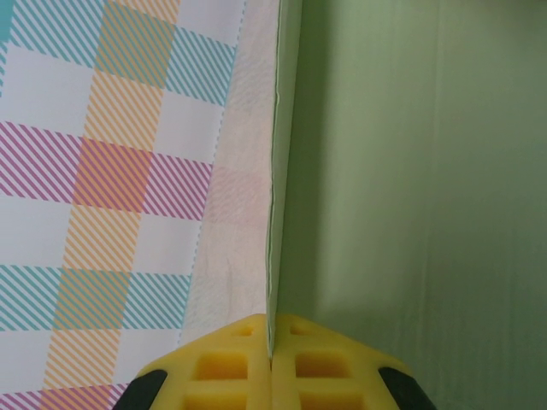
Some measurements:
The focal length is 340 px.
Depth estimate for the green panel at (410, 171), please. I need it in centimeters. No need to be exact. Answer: 12 cm
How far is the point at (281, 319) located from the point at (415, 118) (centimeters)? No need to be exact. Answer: 9 cm
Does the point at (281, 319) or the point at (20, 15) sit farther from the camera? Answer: The point at (20, 15)
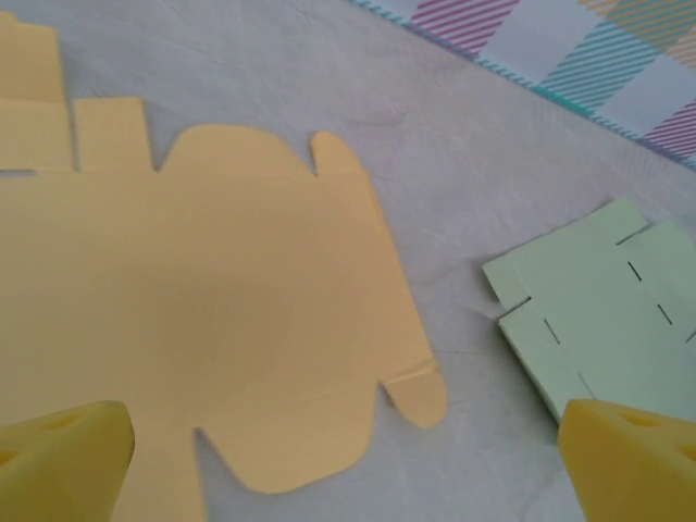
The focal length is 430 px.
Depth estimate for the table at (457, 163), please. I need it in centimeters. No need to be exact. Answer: 36 cm
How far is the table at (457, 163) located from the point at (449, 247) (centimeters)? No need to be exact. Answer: 9 cm
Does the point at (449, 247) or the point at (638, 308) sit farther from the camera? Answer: The point at (638, 308)
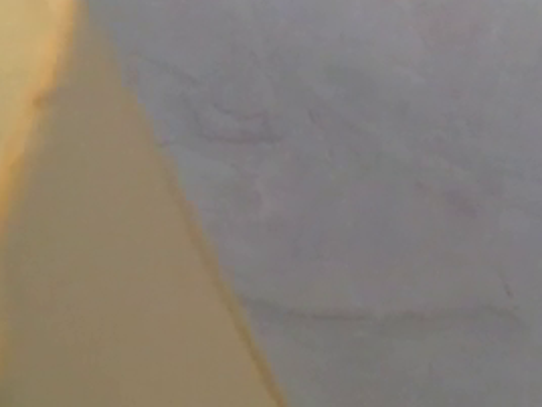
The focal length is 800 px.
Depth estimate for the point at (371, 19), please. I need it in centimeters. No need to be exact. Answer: 59 cm
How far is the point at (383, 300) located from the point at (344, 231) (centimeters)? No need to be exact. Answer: 5 cm
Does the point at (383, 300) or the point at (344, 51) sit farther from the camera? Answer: The point at (344, 51)
